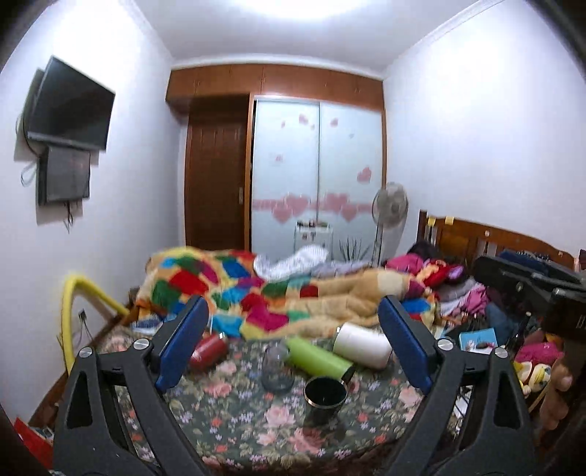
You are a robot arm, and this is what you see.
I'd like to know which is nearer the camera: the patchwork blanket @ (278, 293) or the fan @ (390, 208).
The closer one is the patchwork blanket.
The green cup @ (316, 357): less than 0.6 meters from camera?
yes
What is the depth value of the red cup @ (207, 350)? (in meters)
Estimated at 0.444 meters.
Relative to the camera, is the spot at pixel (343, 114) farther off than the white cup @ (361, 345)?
yes
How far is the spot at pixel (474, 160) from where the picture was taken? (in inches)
About 43.1 inches from the camera.
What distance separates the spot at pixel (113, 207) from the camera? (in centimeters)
Depth: 132.2 centimeters.
